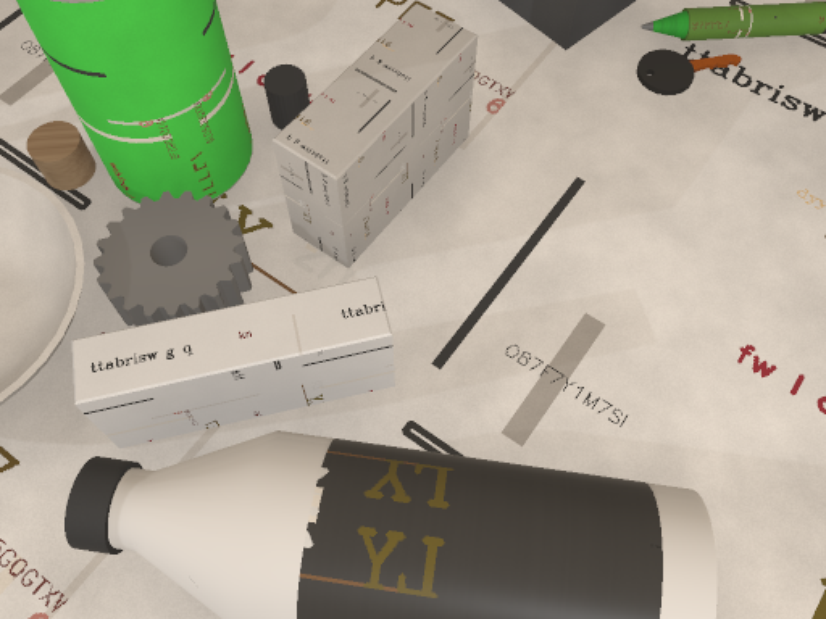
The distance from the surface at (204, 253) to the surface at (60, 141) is 9 centimeters.
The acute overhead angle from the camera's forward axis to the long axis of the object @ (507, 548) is 82 degrees.
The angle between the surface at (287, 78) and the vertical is 90 degrees.
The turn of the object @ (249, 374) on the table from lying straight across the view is 14 degrees.
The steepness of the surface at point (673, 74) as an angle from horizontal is 0 degrees.
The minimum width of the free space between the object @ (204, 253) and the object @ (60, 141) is 4 centimeters.
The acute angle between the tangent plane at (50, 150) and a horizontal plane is 0 degrees.
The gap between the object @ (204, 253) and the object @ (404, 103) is 2 centimeters.
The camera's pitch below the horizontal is 62 degrees.
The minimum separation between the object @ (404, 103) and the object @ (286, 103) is 3 centimeters.
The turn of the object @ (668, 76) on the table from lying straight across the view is 30 degrees.
